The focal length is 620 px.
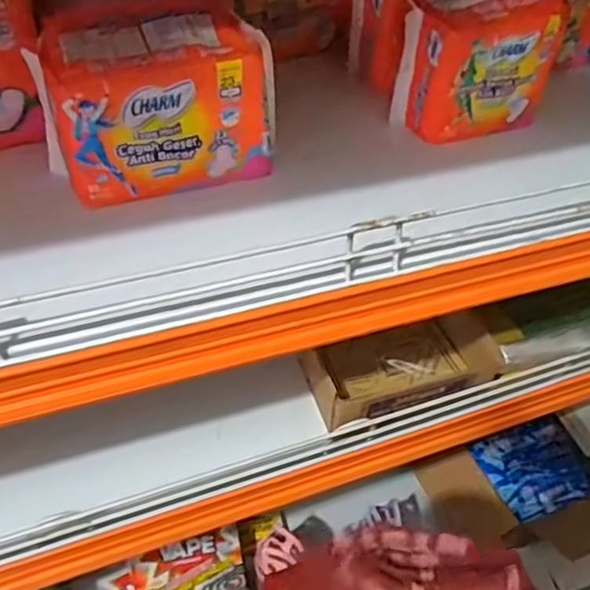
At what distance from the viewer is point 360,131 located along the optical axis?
626mm

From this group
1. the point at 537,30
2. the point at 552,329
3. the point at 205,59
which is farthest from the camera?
the point at 552,329

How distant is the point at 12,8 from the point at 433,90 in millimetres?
292

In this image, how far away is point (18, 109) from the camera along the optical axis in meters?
0.444

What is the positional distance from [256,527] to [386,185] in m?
0.528

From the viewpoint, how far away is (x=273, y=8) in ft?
1.800

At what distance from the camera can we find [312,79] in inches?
23.42

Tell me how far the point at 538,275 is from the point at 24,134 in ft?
1.301

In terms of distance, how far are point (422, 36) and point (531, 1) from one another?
0.261 feet

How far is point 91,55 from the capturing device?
37.7 centimetres

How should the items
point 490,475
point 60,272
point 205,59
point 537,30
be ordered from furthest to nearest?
point 490,475, point 60,272, point 537,30, point 205,59

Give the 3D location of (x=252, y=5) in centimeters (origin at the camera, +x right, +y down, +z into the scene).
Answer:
(-3.7, -25.1, 54.1)

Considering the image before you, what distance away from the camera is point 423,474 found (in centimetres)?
92.4

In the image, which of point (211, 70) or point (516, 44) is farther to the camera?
point (516, 44)

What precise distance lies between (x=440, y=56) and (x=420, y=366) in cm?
26.8

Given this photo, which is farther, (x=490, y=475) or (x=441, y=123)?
(x=490, y=475)

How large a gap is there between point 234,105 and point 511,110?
0.225 meters

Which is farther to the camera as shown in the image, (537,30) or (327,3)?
(327,3)

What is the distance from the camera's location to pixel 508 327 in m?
0.557

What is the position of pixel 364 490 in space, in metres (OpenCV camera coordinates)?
(0.105, 0.295, 0.942)

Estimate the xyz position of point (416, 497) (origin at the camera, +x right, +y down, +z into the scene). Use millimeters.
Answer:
(186, 309, 950)

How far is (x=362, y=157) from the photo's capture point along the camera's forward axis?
639 mm

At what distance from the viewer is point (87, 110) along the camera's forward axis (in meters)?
0.375
